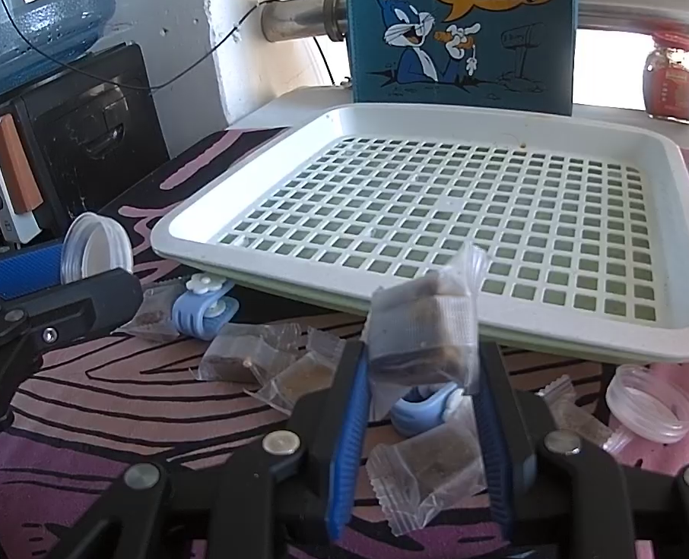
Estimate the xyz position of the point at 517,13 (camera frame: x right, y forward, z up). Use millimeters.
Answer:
(171, 400, 274)

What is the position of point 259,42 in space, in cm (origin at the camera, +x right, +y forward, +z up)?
(-13.2, 60.1, 33.3)

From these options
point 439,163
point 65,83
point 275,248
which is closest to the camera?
point 275,248

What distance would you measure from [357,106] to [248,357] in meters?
0.294

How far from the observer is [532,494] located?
0.225ft

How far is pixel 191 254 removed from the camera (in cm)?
24.7

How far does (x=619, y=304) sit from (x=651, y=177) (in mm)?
151

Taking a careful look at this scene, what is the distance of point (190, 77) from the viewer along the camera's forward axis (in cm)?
55.7

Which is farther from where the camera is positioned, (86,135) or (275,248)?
(86,135)

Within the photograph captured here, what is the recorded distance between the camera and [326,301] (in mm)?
209

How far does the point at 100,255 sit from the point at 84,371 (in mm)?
106

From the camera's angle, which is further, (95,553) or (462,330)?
(462,330)

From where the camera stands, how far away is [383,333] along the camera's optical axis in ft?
0.385

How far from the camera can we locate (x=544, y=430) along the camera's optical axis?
0.081 metres

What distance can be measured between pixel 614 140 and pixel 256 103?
19.03 inches

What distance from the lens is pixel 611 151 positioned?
320 mm

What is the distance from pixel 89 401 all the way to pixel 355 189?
0.228m

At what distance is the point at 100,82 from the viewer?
46.5 centimetres

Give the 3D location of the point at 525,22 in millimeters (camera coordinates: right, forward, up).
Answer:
(180, 401, 264)

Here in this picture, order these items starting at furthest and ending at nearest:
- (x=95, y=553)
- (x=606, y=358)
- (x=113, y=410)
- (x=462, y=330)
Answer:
1. (x=113, y=410)
2. (x=606, y=358)
3. (x=462, y=330)
4. (x=95, y=553)

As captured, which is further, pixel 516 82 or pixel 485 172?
pixel 516 82

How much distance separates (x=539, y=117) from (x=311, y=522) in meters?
0.363

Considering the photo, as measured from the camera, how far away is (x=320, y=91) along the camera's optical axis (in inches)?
24.06
